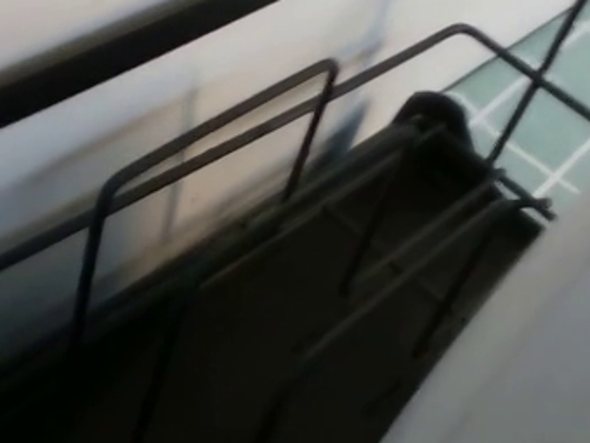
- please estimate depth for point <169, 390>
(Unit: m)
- 0.34 m
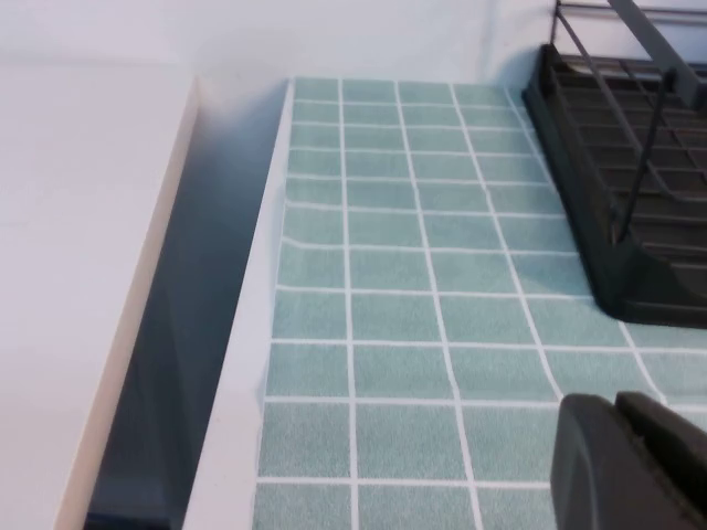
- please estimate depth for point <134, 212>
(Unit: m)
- 0.40 m
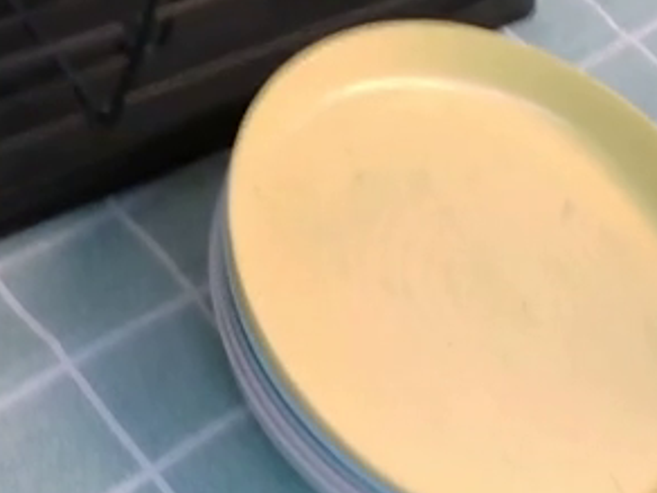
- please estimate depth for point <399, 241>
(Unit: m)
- 0.43 m
